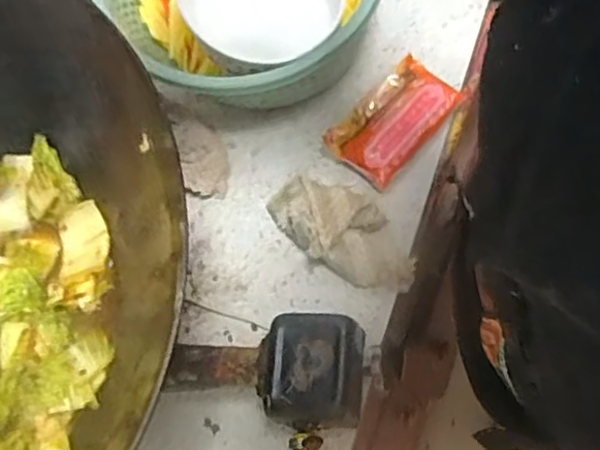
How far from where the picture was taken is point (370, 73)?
711 millimetres

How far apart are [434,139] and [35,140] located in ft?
1.132

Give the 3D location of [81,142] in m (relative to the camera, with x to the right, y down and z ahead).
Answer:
(-0.147, -0.054, 0.517)

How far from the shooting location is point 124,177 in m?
0.503

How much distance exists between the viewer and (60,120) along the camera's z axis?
522 mm

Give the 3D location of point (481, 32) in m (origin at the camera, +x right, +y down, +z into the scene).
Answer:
(0.202, -0.212, 0.697)

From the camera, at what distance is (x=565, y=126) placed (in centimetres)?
22.3

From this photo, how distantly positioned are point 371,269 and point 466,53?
10.75 inches

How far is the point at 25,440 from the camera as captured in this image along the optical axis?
48.2 cm

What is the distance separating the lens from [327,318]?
21.04 inches

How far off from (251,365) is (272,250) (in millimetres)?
153

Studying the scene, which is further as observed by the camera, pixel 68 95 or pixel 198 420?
pixel 198 420

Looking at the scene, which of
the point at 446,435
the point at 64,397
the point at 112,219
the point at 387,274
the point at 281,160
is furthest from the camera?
the point at 446,435

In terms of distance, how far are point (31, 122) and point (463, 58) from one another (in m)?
0.409

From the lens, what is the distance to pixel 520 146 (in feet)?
0.845

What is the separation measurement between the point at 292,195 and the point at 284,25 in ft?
0.587

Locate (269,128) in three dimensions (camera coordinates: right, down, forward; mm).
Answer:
(-25, -100, 720)

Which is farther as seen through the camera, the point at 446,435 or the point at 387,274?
the point at 446,435

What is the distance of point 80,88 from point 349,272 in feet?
0.859

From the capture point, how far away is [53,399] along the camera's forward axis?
1.589 ft

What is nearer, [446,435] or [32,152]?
[32,152]

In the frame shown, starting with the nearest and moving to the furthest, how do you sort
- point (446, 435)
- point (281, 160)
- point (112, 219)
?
point (112, 219)
point (281, 160)
point (446, 435)

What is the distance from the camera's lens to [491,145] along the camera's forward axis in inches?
11.40
